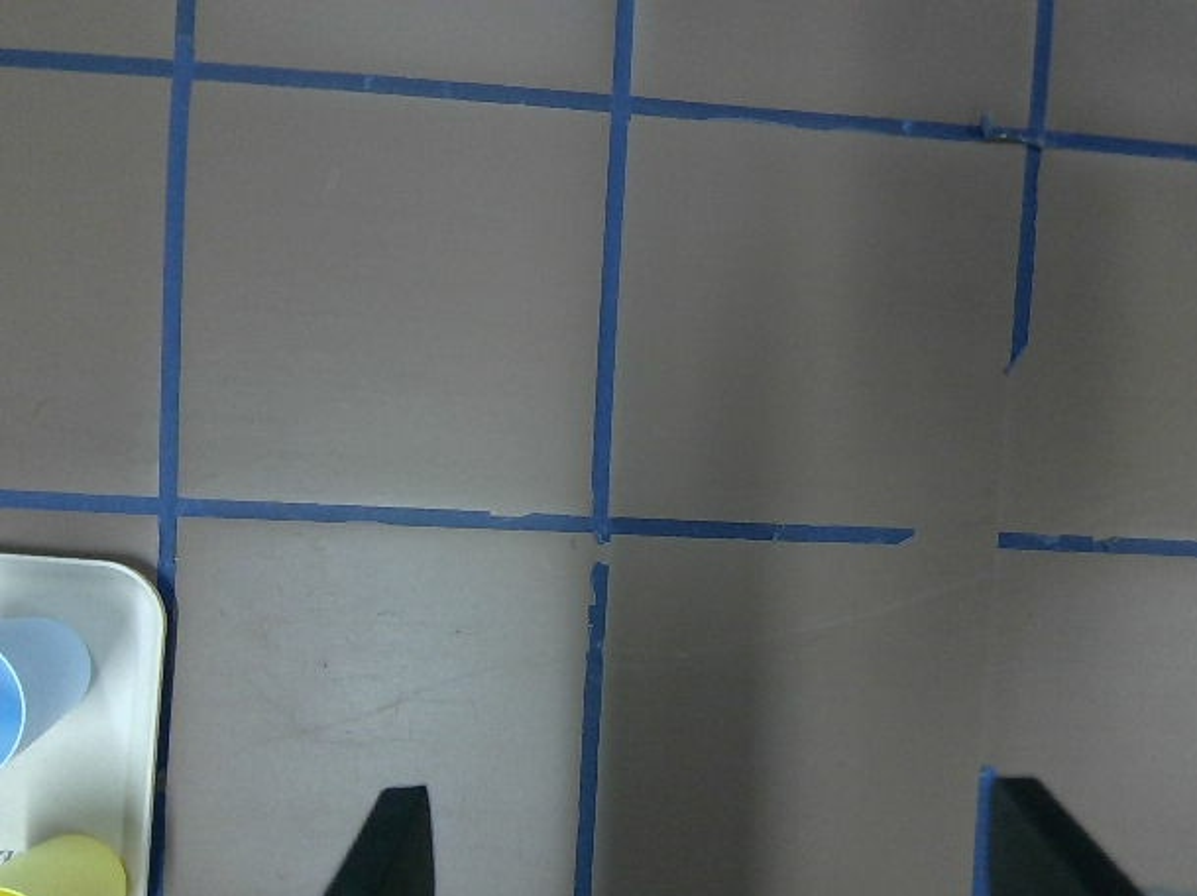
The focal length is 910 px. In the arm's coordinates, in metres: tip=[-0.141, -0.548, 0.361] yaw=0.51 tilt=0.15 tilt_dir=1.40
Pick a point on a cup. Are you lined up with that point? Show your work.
Cup: at (63, 889)
Where the gripper would land: (602, 575)
Gap right in the picture ≈ -0.275 m
Gap up in the picture ≈ -0.145 m
Picture right, in the arm's axes = (cos(yaw), sin(yaw)) = (cos(0.51), sin(0.51)) = (0.873, 0.488)
Picture up, in the arm's axes = (-sin(yaw), cos(yaw)) = (-0.488, 0.873)
Move = gap right × picture right + gap up × picture up = -0.275 × (0.873, 0.488) + (-0.145) × (-0.488, 0.873) = (-0.169, -0.261) m
New position = tip + move = (-0.141, -0.548) + (-0.169, -0.261) = (-0.310, -0.809) m
Distance to move = √((-0.169)² + (-0.261)²) = 0.311 m
Lined up (within 0.02 m)? 0.311 ≥ 0.02, so no
